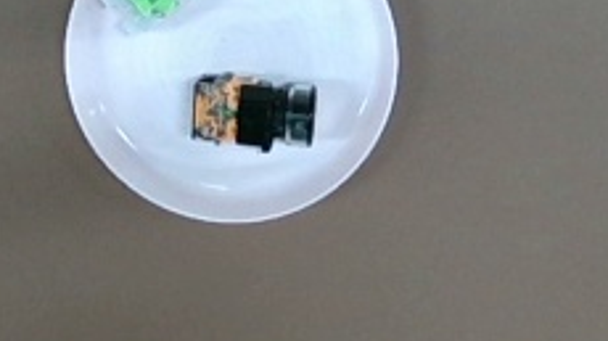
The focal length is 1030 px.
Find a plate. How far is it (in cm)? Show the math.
Pixel: (292, 6)
Opposite edges: (67, 58), (397, 58)
Apparent span = 397 - 67 = 330 px
Physical span ≈ 18.2 cm
Distance from the camera = focal length · physical span / apparent span = 1030 · 18.2 / 330 = 56.8 cm
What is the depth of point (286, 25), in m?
0.566
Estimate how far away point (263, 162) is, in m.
0.577
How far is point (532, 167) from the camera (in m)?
0.576
